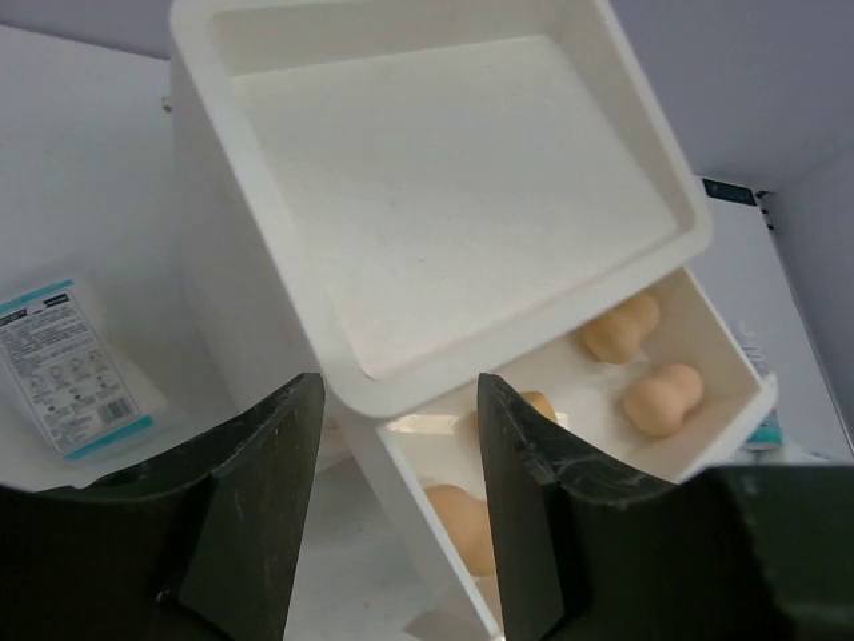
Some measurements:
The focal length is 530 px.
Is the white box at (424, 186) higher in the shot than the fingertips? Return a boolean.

True

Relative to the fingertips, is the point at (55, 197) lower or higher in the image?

Higher

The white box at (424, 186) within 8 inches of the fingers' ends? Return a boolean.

True

